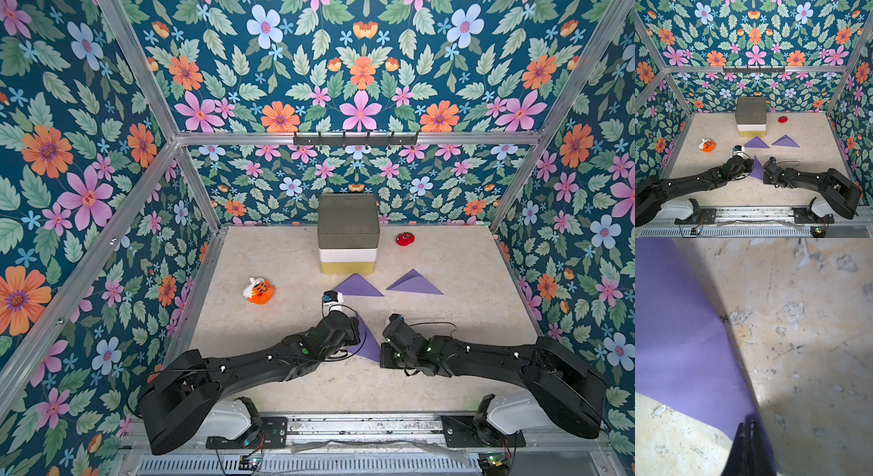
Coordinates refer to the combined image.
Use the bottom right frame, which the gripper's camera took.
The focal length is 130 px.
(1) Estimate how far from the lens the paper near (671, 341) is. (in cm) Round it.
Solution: around 9 centimeters
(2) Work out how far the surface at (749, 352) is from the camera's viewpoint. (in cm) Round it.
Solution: around 9 centimeters
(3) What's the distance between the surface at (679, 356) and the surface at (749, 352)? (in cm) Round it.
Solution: around 5 centimeters
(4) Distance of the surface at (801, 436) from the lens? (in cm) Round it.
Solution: around 8 centimeters
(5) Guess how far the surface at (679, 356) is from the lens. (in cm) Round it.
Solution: around 10 centimeters
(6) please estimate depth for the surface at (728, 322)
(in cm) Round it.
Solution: around 9 centimeters
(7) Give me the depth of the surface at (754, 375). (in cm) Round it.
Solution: around 9 centimeters
